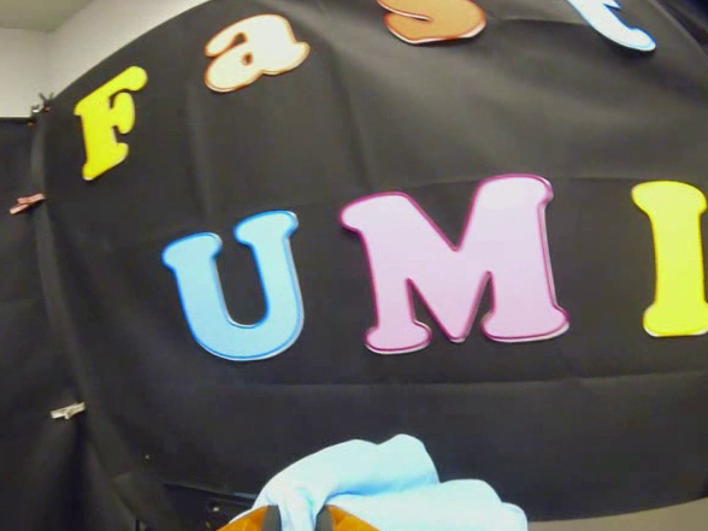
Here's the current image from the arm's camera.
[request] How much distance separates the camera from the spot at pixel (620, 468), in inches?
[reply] Approximately 20.9 in.
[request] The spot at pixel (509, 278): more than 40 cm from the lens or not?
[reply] Yes.
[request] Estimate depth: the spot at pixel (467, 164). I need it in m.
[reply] Close to 0.626 m.
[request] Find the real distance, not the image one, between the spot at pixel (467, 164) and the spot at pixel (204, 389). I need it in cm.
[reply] I get 75.8 cm.
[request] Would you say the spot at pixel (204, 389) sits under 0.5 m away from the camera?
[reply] No.
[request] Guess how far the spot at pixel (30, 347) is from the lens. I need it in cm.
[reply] Roughly 79.8 cm from the viewpoint.
